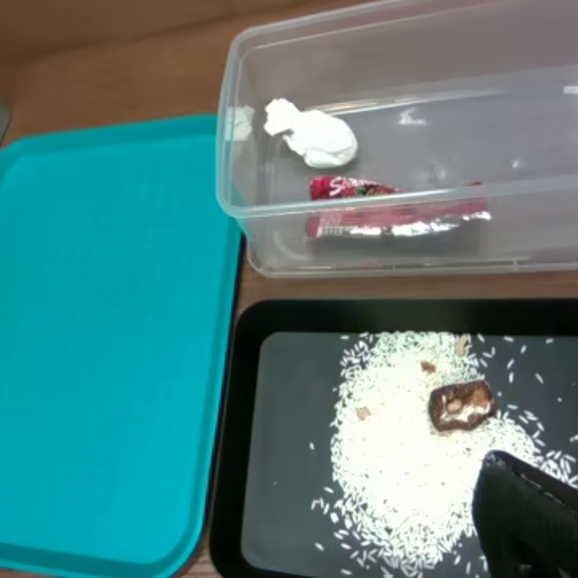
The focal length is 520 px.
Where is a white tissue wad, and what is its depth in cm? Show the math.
Location: (312, 134)
Opposite edges: (266, 117), (355, 156)
Size in pixels = √((355 − 266)² + (156 − 117)²) = 97 px
Real size ≈ 8.7 cm
Depth = focal length × real size / size in pixels = 520 × 8.7 / 97 = 46.6 cm
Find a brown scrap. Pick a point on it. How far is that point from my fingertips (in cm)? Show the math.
Where the fingertips would meet: at (222, 478), depth ≈ 9.5 cm
Brown scrap: at (461, 405), depth ≈ 32.8 cm
Ahead = object depth − fingertip depth = 32.8 − 9.5 = 23.3 cm
Right of the fingertips ≈ 15.1 cm
Down from the fingertips ≈ 4.0 cm
Total distance = √(ahead² + right² + down²) = √(23.3² + 15.1² + 4.0²) = 28.1 cm
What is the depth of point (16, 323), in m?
0.483
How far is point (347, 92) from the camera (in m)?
0.469
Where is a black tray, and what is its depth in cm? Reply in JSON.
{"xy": [260, 464], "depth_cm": 36.6}
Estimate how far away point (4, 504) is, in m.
0.405
